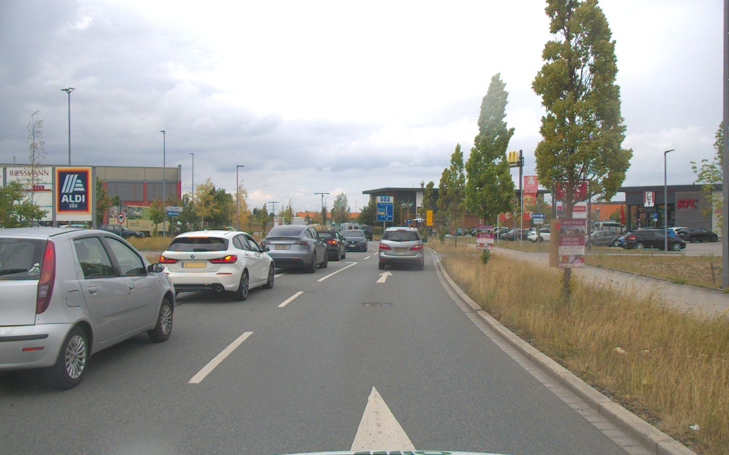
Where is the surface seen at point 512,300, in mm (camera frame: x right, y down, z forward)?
(2759, 1431, 11945)

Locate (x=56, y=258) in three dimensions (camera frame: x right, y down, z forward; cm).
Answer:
(-292, 30, 570)

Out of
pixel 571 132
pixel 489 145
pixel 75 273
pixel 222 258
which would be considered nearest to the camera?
pixel 75 273

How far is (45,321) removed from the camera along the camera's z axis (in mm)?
5426

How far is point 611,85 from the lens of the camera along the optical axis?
1079 cm

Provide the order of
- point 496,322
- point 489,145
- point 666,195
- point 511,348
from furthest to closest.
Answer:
point 666,195 → point 489,145 → point 496,322 → point 511,348

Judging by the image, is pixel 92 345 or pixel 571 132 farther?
pixel 571 132

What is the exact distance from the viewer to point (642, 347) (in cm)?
757

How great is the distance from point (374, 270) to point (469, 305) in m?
10.8

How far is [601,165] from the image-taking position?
11198mm

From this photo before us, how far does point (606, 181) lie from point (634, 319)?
7.55 feet

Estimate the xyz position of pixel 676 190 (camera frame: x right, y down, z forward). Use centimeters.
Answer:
(3846, -395, 7713)

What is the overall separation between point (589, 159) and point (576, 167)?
1.03 meters

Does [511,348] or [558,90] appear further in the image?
[558,90]

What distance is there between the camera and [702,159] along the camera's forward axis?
22.0 m

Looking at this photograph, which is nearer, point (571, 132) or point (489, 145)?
point (571, 132)

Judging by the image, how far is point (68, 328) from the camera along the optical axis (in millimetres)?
5549

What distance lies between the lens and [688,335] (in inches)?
309

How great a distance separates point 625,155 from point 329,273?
478 inches

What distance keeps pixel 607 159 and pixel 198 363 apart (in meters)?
7.64

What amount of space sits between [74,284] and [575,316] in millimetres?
6573

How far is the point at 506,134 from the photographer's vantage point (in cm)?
2175

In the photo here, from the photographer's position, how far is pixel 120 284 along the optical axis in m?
6.73
